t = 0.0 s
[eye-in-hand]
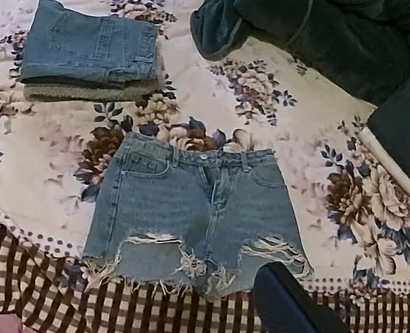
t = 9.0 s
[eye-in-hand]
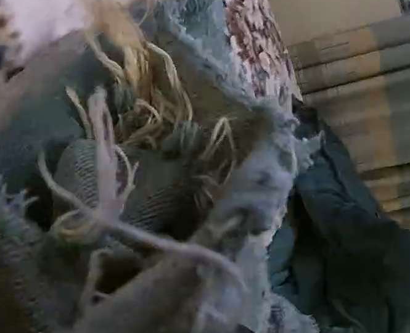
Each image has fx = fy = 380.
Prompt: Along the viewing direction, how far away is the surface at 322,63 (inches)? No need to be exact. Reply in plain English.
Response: That's 57 inches.

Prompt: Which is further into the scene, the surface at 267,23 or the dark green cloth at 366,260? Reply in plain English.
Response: The surface at 267,23 is further.

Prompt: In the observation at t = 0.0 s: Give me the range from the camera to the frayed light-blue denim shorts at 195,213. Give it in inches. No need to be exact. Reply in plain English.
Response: That's 32 inches.

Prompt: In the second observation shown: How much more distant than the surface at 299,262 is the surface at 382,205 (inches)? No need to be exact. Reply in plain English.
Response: Roughly 41 inches farther from the camera.

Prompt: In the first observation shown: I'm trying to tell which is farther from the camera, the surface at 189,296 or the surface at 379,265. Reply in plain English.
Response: The surface at 379,265 is more distant.

